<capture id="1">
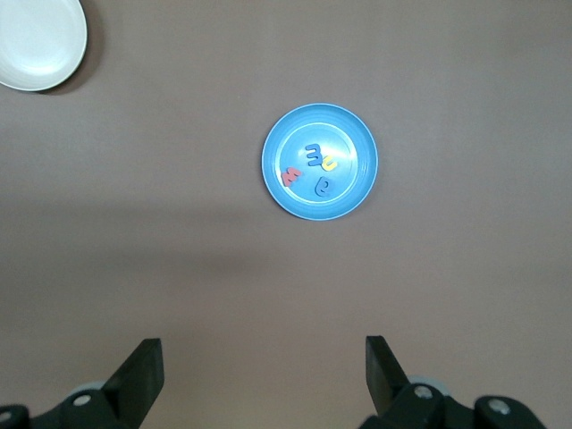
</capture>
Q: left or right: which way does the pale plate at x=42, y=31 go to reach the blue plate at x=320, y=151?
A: right
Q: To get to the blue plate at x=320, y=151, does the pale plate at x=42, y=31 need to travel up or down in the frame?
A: down
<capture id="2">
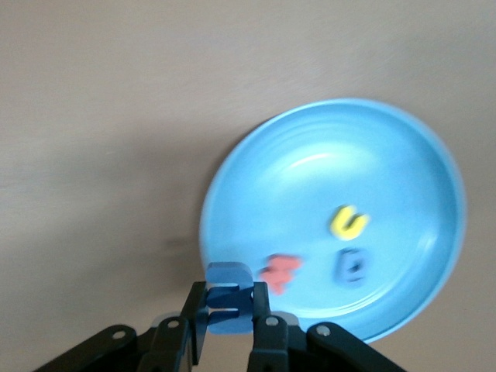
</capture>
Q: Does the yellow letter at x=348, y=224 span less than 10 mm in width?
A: Nope.
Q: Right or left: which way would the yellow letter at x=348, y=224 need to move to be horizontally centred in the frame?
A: left
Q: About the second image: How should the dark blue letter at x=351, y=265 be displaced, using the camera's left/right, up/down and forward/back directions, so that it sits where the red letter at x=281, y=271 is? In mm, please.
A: 59 to the left, then 3 down, then 5 back
